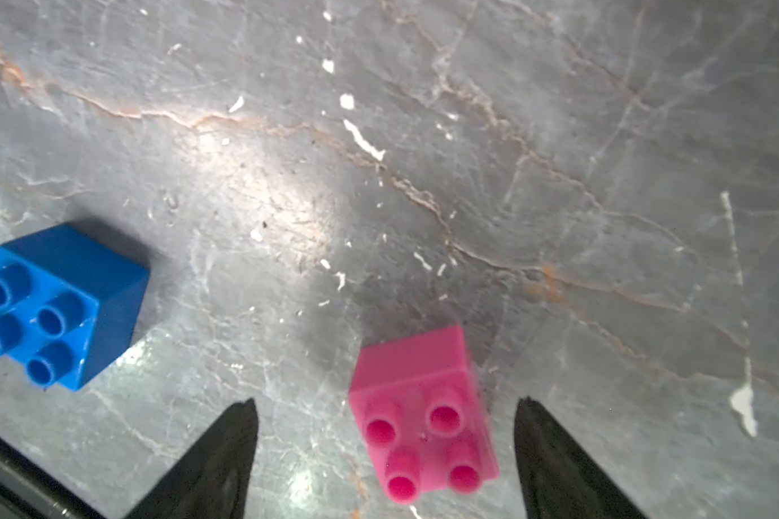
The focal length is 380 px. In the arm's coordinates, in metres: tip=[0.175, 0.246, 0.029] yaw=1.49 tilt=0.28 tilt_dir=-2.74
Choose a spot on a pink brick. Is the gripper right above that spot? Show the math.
Pink brick: at (414, 392)
Spot straight below the gripper: (390, 421)
Gap right in the image ≈ 0.006 m
Gap up in the image ≈ 0.010 m
Image right, in the arm's axes = (cos(yaw), sin(yaw)) = (cos(1.49), sin(1.49)) = (0.081, 0.997)
Image up, in the arm's axes = (-sin(yaw), cos(yaw)) = (-0.997, 0.081)
Move = gap right * image right + gap up * image up = 0.006 * (0.081, 0.997) + 0.010 * (-0.997, 0.081) = (-0.009, 0.007) m
Target = tip + move = (0.175, 0.246) + (-0.009, 0.007) = (0.166, 0.253) m
Distance to move = sqrt((-0.009)^2 + 0.007^2) = 0.011 m
Lined up (within 0.02 m)? 0.011 < 0.02, so yes
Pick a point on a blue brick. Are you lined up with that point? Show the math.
Blue brick: at (60, 291)
Spot straight below the gripper: (390, 421)
Gap right in the image ≈ -0.089 m
Gap up in the image ≈ 0.026 m
Image right, in the arm's axes = (cos(yaw), sin(yaw)) = (cos(1.49), sin(1.49)) = (0.081, 0.997)
Image up, in the arm's axes = (-sin(yaw), cos(yaw)) = (-0.997, 0.081)
Move = gap right * image right + gap up * image up = -0.089 * (0.081, 0.997) + 0.026 * (-0.997, 0.081) = (-0.033, -0.087) m
Target = tip + move = (0.175, 0.246) + (-0.033, -0.087) = (0.142, 0.159) m
Distance to move = sqrt((-0.033)^2 + (-0.087)^2) = 0.093 m
Lined up (within 0.02 m)? 0.093 >= 0.02, so no
